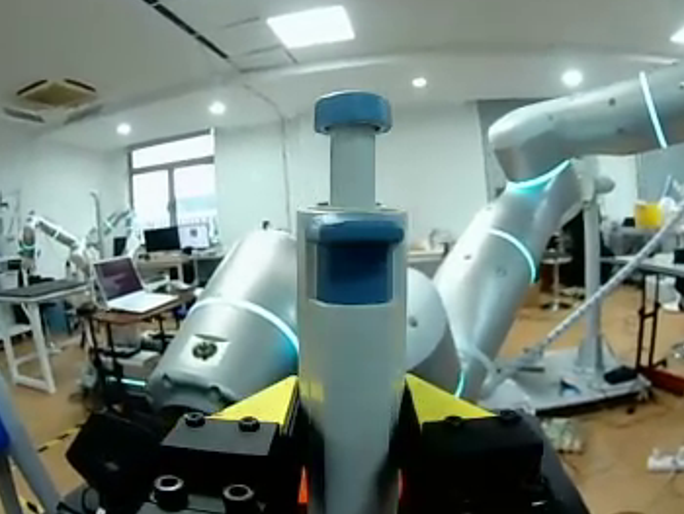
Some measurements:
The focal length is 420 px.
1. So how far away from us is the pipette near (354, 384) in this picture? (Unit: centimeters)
~10.0 cm.
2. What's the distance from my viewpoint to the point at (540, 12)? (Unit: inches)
~102.6 in.
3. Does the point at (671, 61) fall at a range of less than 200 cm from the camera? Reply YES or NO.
NO.
